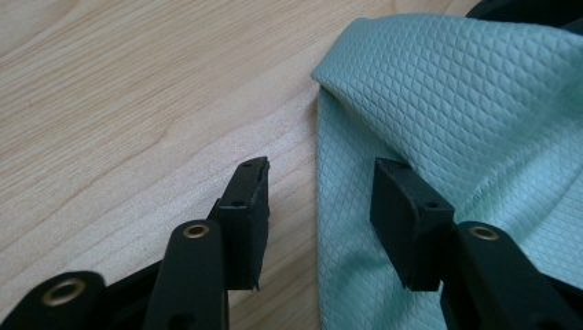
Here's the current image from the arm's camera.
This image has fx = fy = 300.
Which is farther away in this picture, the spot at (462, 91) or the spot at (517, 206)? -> the spot at (517, 206)
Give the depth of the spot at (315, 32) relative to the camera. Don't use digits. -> six inches
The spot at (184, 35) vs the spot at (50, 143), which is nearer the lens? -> the spot at (50, 143)
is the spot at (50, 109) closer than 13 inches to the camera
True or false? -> true
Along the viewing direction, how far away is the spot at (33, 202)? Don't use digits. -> four inches
